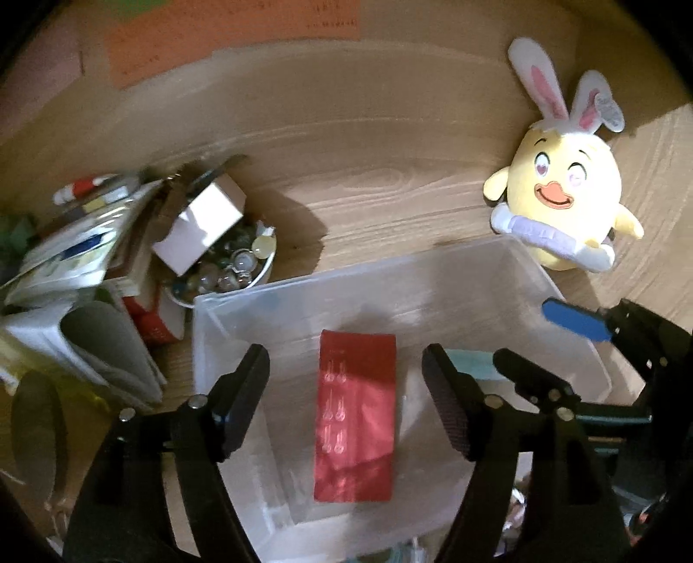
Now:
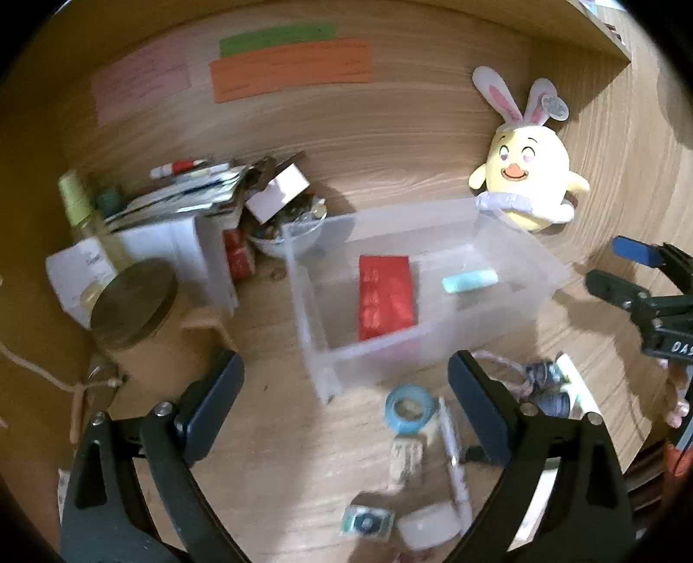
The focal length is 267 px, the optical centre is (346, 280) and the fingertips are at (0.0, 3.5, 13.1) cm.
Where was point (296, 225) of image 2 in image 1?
[220, 291]
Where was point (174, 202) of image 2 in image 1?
[53, 273]
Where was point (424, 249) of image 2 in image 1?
[419, 304]
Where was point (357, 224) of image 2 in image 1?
[314, 285]
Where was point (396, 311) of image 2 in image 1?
[368, 429]
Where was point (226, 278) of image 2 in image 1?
[140, 354]
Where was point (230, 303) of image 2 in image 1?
[154, 383]
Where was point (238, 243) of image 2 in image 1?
[150, 305]
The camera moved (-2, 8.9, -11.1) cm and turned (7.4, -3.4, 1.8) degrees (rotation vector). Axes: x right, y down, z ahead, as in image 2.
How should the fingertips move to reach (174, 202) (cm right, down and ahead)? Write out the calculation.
In image 1: (53, 273)
Lens distortion: too large to triangulate
Depth ≈ 20.9 cm
Right of the camera ≈ -16.4 cm
Down from the camera ≈ -7.4 cm
From the fingertips = (right, down, depth) - fingertips = (-16.4, -7.4, 20.9) - (0.0, 3.5, 13.1) = (-16.4, -10.9, 7.8) cm
Between the fingers? no
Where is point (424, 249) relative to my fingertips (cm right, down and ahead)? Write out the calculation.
In image 1: (419, 304)
Lens distortion: small
Without the rotation = (419, 304) rotated by (-7.4, 3.4, -1.8) degrees = (439, 337)
Disparity in y = 337 - 249 = 88 px
Pixels from centre = 337 - 280 = 57 px
Depth = (focal length · move down - pixels from centre · move ahead) / disparity = (267 · 8.9 - 57 · (-11.1)) / 88 = (2376.3 - (-632.7)) / 88 = 3009 / 88 = 34.2 cm
Right of the camera ≈ 10.3 cm
Down from the camera ≈ -4.0 cm
From the fingertips = (right, down, depth) - fingertips = (10.3, -4.0, 34.2) - (0.0, 3.5, 13.1) = (10.3, -7.5, 21.1) cm
Between the fingers? no
